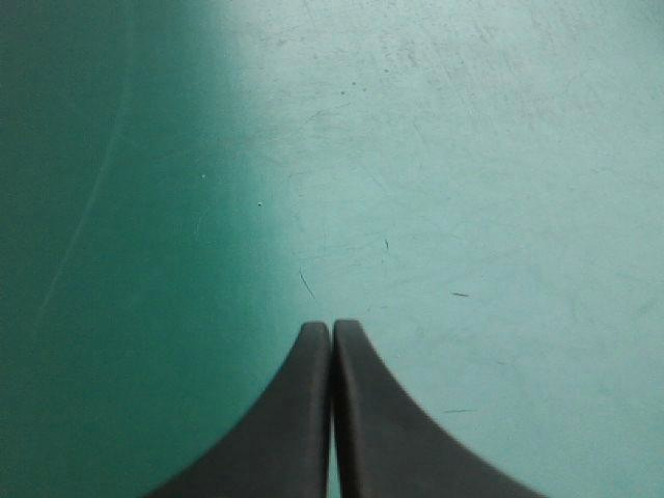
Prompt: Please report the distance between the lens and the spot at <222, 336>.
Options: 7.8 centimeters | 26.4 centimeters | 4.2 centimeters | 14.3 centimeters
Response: 26.4 centimeters

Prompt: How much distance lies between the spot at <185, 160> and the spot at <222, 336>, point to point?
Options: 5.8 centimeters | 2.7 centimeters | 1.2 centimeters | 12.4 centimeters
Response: 12.4 centimeters

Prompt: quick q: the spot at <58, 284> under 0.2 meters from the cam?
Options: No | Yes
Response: No

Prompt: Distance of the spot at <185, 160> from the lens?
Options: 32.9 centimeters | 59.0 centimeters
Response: 32.9 centimeters

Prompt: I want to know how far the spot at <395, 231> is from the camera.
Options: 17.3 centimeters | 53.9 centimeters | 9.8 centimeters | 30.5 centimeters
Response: 30.5 centimeters

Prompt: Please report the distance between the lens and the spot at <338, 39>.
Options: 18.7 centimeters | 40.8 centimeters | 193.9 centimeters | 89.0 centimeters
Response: 40.8 centimeters

